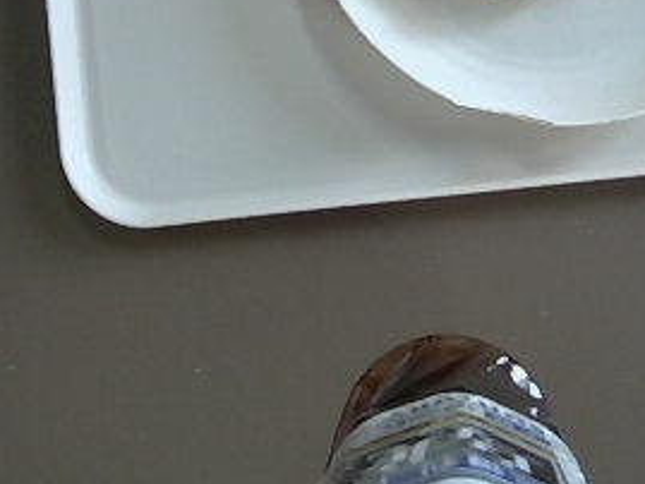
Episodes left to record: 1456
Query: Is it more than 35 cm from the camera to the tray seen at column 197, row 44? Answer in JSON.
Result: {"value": true}
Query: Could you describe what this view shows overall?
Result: A white tray with a rounded corner rests on a plain grey-brown surface, with part of a round white dish or bowl on it at the upper right. At the bottom edge is a shiny, dark brown rounded object with a pale, patterned blue and white band, only partly in view.
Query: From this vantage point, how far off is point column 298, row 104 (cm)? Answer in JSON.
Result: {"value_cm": 45}
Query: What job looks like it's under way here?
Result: It isn't clear from this view, though it may involve handling items around a white tray and dish.
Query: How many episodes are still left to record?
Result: 1456 episodes
